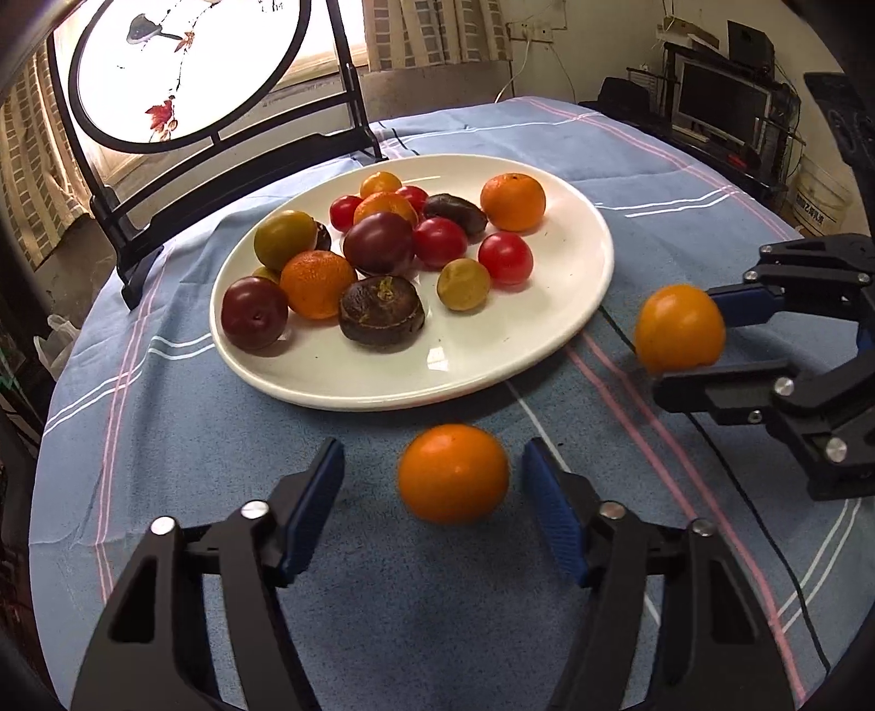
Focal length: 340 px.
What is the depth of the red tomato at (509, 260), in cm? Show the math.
Real size ≈ 3.1 cm
Opposite edges: (490, 235), (524, 281)
Size in the image = √((524 − 490)² + (281 − 235)²) = 57 px
Distance = focal length × real size / size in the image = 340 × 3.1 / 57 = 18.5 cm
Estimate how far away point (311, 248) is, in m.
0.19
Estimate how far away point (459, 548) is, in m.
0.11
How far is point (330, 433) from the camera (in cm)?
14.7
